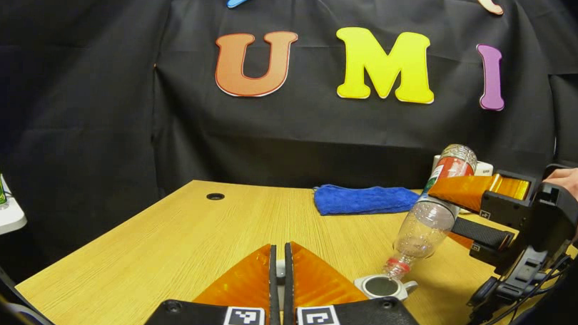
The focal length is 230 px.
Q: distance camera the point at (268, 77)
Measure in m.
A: Roughly 0.697 m.
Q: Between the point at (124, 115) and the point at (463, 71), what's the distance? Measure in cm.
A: About 120.0 cm.
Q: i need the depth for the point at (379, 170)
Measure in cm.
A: Approximately 68.6 cm.
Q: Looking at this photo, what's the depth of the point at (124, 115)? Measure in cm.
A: The point at (124, 115) sits about 59.6 cm away.
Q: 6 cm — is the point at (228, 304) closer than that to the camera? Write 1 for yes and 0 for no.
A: 0
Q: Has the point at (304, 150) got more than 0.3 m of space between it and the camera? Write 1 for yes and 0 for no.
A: 1
